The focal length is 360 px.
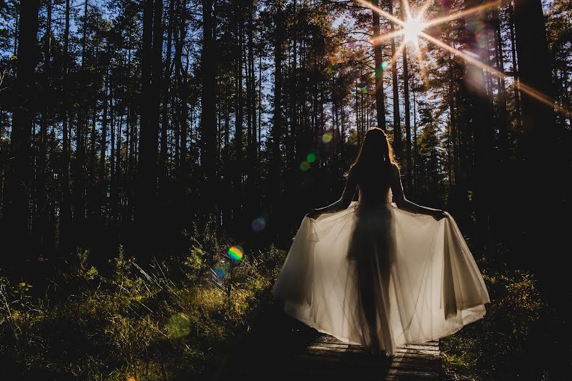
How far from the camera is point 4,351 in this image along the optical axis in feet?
12.5

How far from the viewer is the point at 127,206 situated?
1098 inches

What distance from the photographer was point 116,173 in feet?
93.5

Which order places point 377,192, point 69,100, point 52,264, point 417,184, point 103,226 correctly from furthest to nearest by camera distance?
point 417,184 → point 103,226 → point 69,100 → point 52,264 → point 377,192

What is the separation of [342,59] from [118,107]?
18280mm

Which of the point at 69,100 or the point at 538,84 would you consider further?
the point at 69,100

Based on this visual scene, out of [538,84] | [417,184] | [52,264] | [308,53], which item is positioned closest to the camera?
[538,84]

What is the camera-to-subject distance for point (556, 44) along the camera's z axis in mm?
22361

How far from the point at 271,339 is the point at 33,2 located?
10946 millimetres

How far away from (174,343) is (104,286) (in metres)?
3.73

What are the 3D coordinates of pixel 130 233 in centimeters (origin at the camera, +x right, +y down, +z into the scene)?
(-669, 184, 1556)

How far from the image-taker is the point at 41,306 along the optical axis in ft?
18.7

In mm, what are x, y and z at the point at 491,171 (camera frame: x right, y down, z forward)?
(7645, -707, 13462)

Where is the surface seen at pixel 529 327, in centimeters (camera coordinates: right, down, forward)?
(269, 152, 399)

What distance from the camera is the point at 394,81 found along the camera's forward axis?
18.8m

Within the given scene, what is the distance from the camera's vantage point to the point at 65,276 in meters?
6.67

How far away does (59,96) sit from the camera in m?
11.4

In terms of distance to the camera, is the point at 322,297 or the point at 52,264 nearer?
the point at 322,297

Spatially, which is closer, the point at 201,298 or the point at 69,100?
the point at 201,298

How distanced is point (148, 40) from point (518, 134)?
17.5 metres

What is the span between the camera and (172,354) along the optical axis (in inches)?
158

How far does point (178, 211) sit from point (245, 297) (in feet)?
26.0

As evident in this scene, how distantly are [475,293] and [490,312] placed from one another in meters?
1.83
